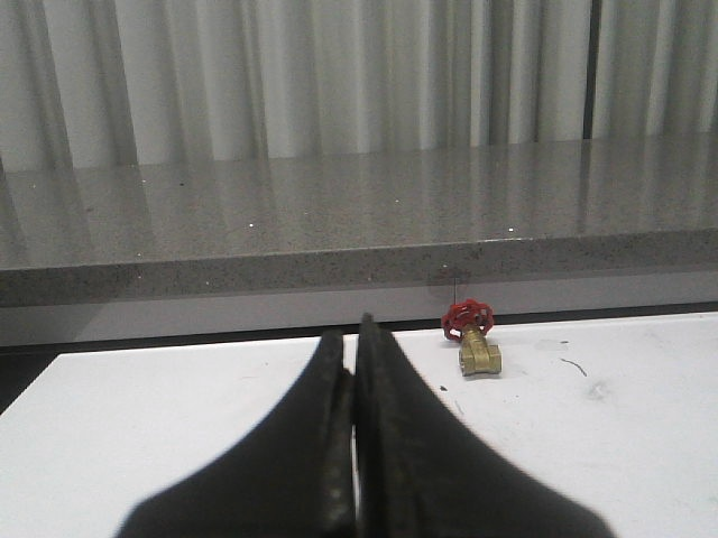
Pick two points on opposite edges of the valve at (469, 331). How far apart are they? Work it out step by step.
True size ≈ 7.1 cm
Edge pixels: (464, 302), (478, 373)
Size in pixels = √((478 − 464)² + (373 − 302)²) = 72 px
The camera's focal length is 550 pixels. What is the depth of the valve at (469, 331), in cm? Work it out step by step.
Distance = focal length × true size ÷ size in pixels = 550 × 7.1 ÷ 72 = 54.2 cm
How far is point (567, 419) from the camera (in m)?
0.431
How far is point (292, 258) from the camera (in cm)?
56.7
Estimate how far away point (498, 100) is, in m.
1.203
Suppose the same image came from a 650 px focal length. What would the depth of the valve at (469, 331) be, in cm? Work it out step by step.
Distance = focal length × true size ÷ size in pixels = 650 × 7.1 ÷ 72 = 64.1 cm
